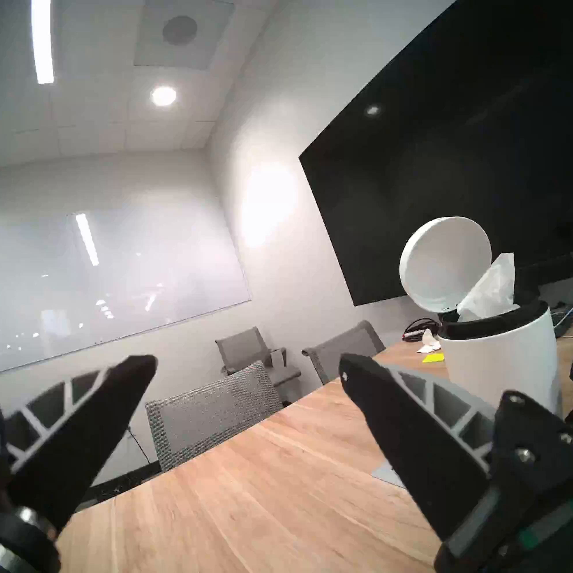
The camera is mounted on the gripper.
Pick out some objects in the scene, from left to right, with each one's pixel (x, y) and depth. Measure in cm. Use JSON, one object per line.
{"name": "gray mesh chair", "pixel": [183, 427], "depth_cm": 89.7}
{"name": "gray mesh chair", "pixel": [237, 351], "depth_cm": 255.6}
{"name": "gray mesh chair", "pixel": [362, 339], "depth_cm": 134.4}
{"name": "crumpled white tissue", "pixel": [431, 344], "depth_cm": 103.8}
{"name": "white trash can", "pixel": [442, 260], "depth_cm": 48.1}
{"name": "white plastic bag", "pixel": [492, 295], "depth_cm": 33.2}

